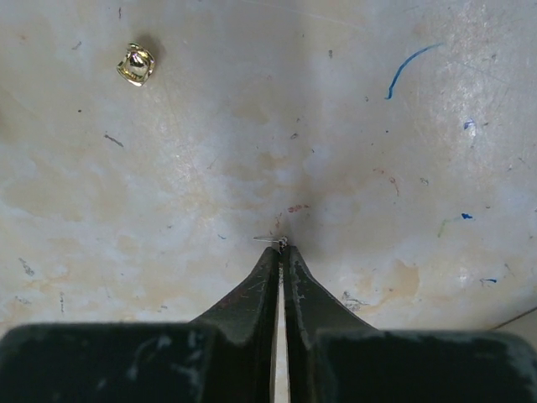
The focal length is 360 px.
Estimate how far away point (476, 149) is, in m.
0.120
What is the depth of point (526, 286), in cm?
14.6
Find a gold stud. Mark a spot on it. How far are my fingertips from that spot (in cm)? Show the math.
Where the fingertips would meet: at (282, 254), depth ≈ 14.9 cm
Gold stud: at (135, 67), depth ≈ 11.6 cm
Ahead = object depth − fingertip depth = 11.6 − 14.9 = -3.3 cm
Right of the fingertips ≈ -4.6 cm
Down from the fingertips ≈ -6.4 cm
Distance = √(ahead² + right² + down²) = √((-3.3)² + (-4.6)² + (-6.4)²) = 8.5 cm
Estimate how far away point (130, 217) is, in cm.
15.0
